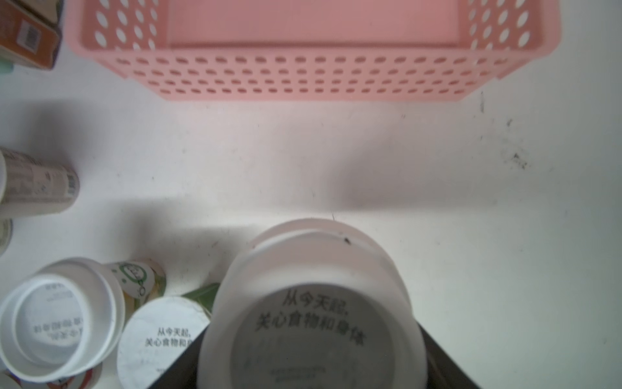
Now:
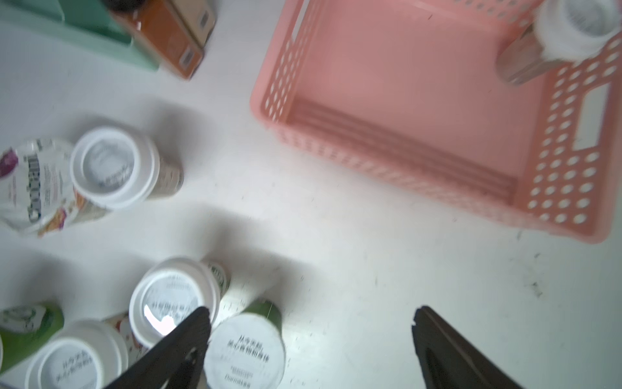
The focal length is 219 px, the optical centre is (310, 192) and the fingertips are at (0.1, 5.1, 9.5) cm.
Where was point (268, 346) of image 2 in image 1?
[194, 328]
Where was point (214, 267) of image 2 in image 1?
[128, 264]
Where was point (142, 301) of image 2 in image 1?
[15, 327]
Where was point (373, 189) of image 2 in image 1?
[300, 114]
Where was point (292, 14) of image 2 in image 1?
out of view
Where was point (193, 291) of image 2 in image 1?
[75, 294]
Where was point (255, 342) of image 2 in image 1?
[179, 329]
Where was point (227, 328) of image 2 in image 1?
[137, 324]
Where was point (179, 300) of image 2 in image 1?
[70, 313]
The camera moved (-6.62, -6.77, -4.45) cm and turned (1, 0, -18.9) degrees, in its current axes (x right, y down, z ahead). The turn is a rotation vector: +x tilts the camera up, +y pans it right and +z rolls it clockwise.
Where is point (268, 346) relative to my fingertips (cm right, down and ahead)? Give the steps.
Same point in image 1: (194, 328)
Lens distortion: small
With the camera's turn undone = (194, 328) rotated by (-1, 0, 18.9) degrees = (154, 288)
Disparity in x = 154 − 268 = -114 px
Pixels from centre = 154 − 310 = -156 px
Depth = (focal length × move right − pixels from centre × move ahead) ÷ disparity = (219 × (-6.62) − (-156) × (-4.45)) ÷ (-114) = (-1449.78 − 694.2) ÷ (-114) = -2143.98 ÷ (-114) = 18.8 cm
Right of the camera ≈ -3.7 cm
Down from the camera ≈ 12.4 cm
From the fingertips = (right, down, depth) − fingertips = (-3.7, 12.4, 18.8) − (0.1, 5.1, 9.5) = (-3.8, 7.3, 9.3) cm
Between the fingers? no
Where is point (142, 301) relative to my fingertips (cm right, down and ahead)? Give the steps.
Same point in image 1: (15, 327)
Lens distortion: small
With the camera's turn undone = (15, 327) rotated by (-1, 0, 18.9) degrees = (-16, 228)
Disparity in x = -16 − 142 = -158 px
Pixels from centre = -16 − 310 = -326 px
Depth = (focal length × move right − pixels from centre × move ahead) ÷ disparity = (219 × (-6.62) − (-326) × (-4.45)) ÷ (-158) = (-1449.78 − 1450.7) ÷ (-158) = -2900.48 ÷ (-158) = 18.4 cm
Right of the camera ≈ -14.3 cm
Down from the camera ≈ 8.6 cm
From the fingertips = (right, down, depth) − fingertips = (-14.3, 8.6, 18.4) − (0.1, 5.1, 9.5) = (-14.4, 3.5, 8.9) cm
Between the fingers? no
